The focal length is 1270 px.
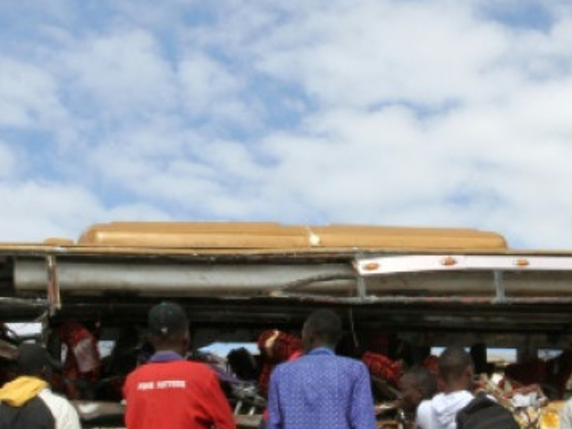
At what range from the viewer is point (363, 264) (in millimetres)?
10364

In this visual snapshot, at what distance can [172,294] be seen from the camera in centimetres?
1050

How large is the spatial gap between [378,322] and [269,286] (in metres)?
1.60

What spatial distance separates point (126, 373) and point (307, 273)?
2.07 metres

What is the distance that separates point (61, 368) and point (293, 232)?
2.30m

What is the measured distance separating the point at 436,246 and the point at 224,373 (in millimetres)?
2123

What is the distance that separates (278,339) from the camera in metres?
11.2

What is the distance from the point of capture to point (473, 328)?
1189 cm

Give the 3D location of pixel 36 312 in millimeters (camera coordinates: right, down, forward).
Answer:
(-2045, 809, 10688)

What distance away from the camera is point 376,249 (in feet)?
34.6

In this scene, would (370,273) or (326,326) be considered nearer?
(326,326)

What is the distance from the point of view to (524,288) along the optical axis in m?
10.6

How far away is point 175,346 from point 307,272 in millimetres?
4280

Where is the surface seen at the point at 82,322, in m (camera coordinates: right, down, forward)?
(-1.77, 0.95, 11.36)

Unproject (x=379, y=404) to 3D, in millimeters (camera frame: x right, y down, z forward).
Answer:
(798, 1610, 10760)

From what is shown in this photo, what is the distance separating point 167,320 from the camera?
20.2 ft

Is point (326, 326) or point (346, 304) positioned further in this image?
point (346, 304)

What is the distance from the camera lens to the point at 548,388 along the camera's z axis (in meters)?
12.0

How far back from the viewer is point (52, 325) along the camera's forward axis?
37.0 ft

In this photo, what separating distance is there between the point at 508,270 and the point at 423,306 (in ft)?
2.91

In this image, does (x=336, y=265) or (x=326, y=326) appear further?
(x=336, y=265)
